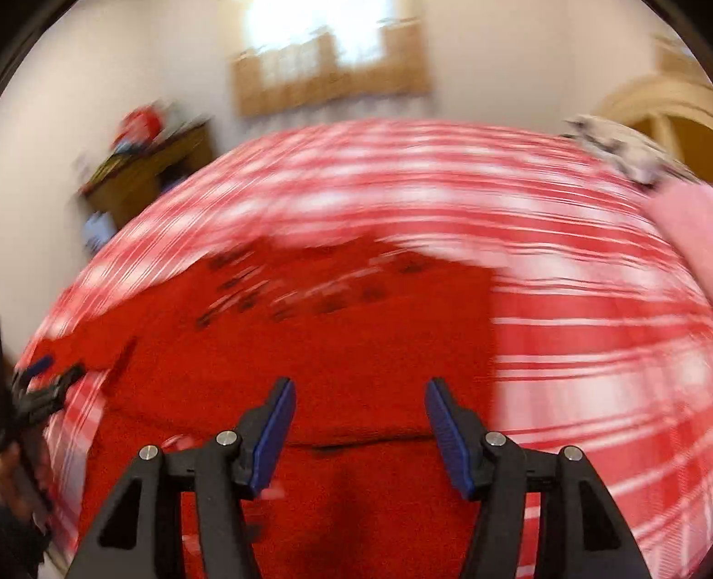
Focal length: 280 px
Of the red sweater at (310, 351) and the surface at (352, 89), the one sitting further away is the surface at (352, 89).
The camera is separated from the surface at (197, 99) by 176 cm.
The surface at (335, 491) appears at a camera distance of 14 cm.
The photo places the surface at (485, 241) at a depth of 32 cm.
Taking depth into account, the red sweater at (310, 351) and the surface at (311, 401) are 5 cm apart.
From the lens, the surface at (311, 401) is about 19 cm away.
The actual distance between the surface at (335, 491) and the surface at (300, 346) is close to 12 cm.
As far as I can tell, the surface at (506, 268) is 28 cm from the camera.
